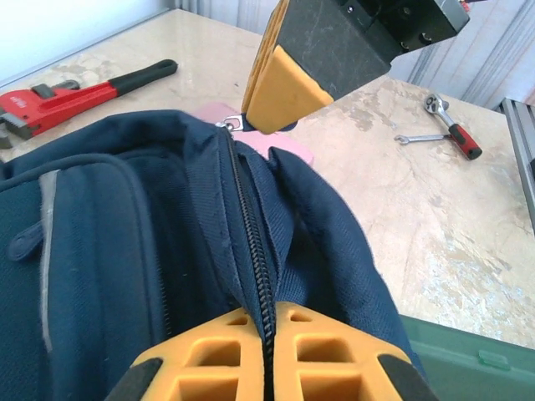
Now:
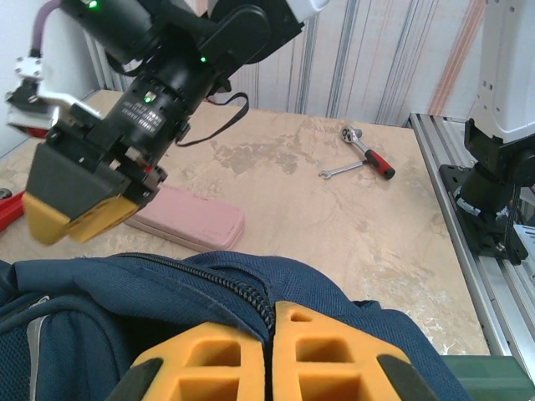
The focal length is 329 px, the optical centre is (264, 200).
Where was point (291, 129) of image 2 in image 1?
[370, 86]
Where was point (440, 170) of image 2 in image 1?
[531, 164]
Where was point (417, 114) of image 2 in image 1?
[512, 101]
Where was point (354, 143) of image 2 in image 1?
[437, 114]
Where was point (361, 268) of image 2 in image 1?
[429, 242]
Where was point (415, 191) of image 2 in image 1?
[498, 179]
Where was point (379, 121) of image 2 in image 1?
[465, 99]
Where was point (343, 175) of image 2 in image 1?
[420, 145]
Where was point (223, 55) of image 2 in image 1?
moved
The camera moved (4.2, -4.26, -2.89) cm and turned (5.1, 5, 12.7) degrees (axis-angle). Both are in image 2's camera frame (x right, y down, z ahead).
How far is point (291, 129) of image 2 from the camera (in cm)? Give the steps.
In image 1: (370, 86)
Lens distortion: small
Corrected for the turn = (370, 86) rotated by (-5.1, -5, -12.7) degrees = (314, 103)
Shift in y = 103 − 129 = -26 px
Pixels from centre = 103 − 200 = -97 px
Depth = (focal length × move down − pixels from centre × move ahead) ÷ shift = (329 × (-4.26) − (-97) × (-2.89)) ÷ (-26) = (-1401.54 − 280.33) ÷ (-26) = -1681.87 ÷ (-26) = 64.7 cm
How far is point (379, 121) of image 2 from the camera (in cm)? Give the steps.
In image 1: (465, 99)
Lens distortion: small
Corrected for the turn = (465, 99) rotated by (-5.1, -5, -12.7) degrees = (401, 98)
Shift in y = 98 − 121 = -23 px
Pixels from centre = 98 − 200 = -102 px
Depth = (focal length × move down − pixels from centre × move ahead) ÷ shift = (329 × (-4.26) − (-102) × (-2.89)) ÷ (-23) = (-1401.54 − 294.78) ÷ (-23) = -1696.32 ÷ (-23) = 73.8 cm
